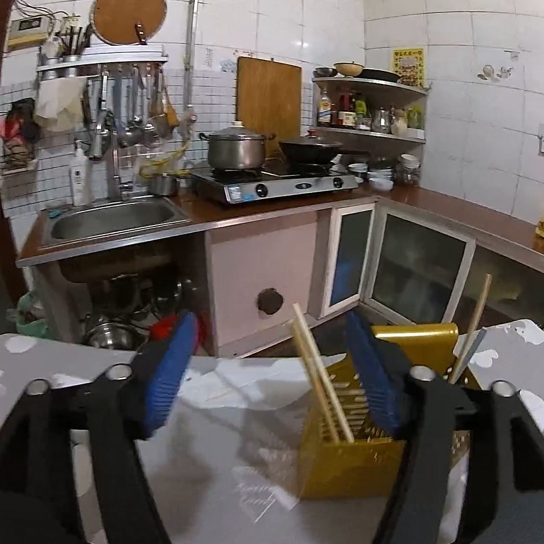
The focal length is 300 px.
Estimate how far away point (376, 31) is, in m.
1.690
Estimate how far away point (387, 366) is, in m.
0.079
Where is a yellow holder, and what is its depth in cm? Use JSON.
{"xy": [364, 468], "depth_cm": 17.3}
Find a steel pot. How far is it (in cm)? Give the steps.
Position in the image: (235, 148)
Opposite edges: (209, 146), (264, 144)
Apparent span = √((264 - 209)² + (146 - 144)²) = 55 px
Actual span ≈ 22.5 cm
Distance from the camera = focal length × actual span / apparent span = 300 × 22.5 / 55 = 122.7 cm
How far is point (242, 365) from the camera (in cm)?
37.7
